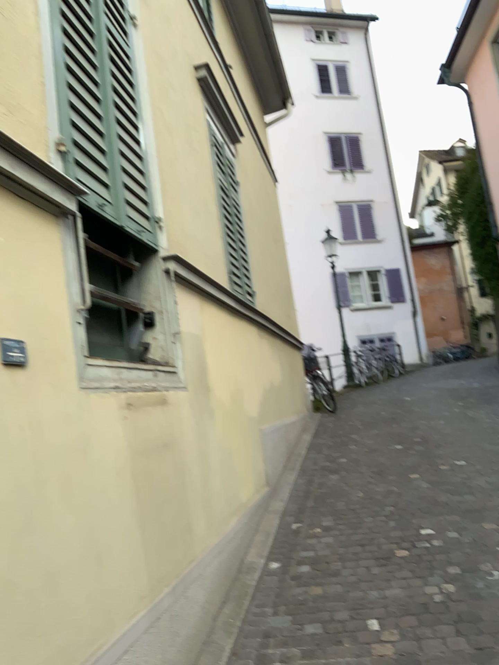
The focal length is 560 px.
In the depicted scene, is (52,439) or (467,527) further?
(467,527)

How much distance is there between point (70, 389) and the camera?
76.3 inches

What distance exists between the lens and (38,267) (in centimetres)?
190

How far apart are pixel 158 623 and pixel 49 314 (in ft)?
4.23

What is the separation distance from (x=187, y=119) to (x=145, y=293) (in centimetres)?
185

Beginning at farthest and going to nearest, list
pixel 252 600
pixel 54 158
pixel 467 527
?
pixel 467 527 > pixel 252 600 > pixel 54 158

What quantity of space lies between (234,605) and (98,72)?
9.48 feet

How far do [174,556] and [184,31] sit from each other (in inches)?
164

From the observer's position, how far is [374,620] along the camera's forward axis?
2.75m

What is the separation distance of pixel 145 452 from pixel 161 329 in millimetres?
857

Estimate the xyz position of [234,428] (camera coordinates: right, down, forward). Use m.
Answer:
(-0.12, 0.72, 4.10)

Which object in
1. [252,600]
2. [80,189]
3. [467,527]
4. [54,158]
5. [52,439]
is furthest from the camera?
[467,527]

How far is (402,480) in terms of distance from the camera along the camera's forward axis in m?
4.82

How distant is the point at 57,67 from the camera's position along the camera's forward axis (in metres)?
2.30

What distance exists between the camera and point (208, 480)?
10.7 ft

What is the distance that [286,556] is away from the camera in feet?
11.9

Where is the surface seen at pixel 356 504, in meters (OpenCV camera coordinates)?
(0.84, 1.37, 4.41)

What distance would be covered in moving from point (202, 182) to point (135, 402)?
8.17ft

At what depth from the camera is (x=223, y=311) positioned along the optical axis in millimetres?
4441

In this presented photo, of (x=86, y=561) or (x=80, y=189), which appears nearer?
(x=86, y=561)

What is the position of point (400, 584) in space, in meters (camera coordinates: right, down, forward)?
(0.82, 1.40, 3.06)

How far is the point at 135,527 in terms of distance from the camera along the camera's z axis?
2217mm

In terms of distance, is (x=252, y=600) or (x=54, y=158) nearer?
(x=54, y=158)
